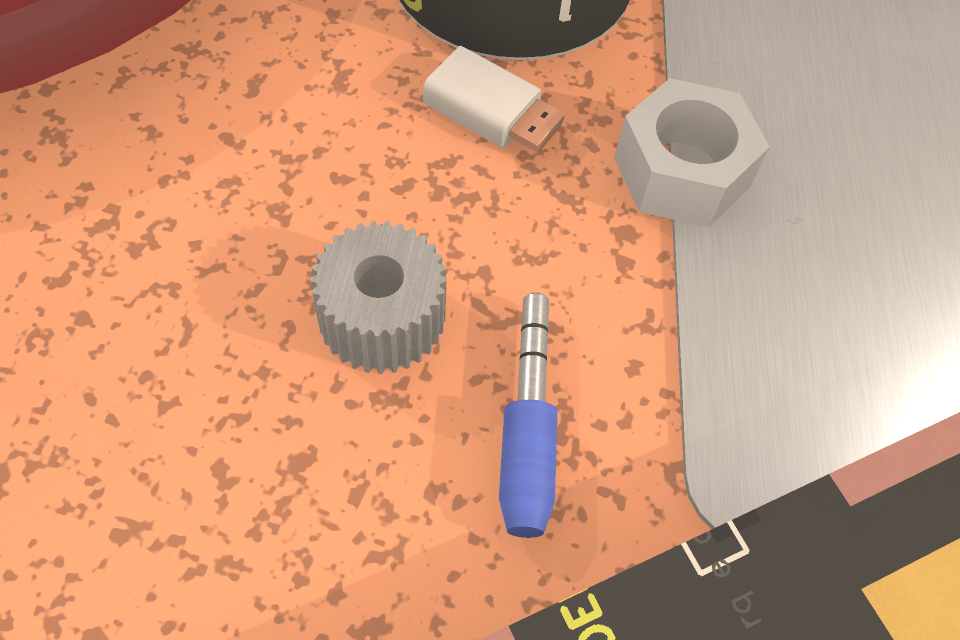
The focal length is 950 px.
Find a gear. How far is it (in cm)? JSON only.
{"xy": [380, 274], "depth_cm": 22.5}
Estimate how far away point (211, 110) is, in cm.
26.1
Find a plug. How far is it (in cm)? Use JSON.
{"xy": [491, 101], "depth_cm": 25.4}
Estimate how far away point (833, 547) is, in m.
0.186
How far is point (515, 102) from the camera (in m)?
0.254
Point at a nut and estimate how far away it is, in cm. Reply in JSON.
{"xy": [699, 128], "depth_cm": 25.4}
